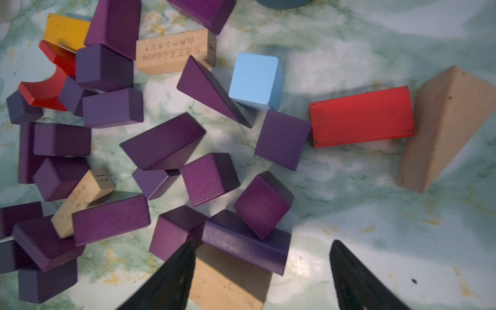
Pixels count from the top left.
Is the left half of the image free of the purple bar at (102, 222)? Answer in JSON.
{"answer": "no"}
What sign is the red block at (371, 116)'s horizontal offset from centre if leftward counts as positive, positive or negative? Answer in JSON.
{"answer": "negative"}
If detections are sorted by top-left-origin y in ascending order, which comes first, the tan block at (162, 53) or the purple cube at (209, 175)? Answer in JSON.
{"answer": "the tan block"}
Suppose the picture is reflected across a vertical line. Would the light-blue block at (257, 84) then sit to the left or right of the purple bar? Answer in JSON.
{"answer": "left"}
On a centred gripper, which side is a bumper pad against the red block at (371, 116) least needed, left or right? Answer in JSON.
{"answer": "left"}
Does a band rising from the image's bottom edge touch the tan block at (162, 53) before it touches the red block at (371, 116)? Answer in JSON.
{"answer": "no"}
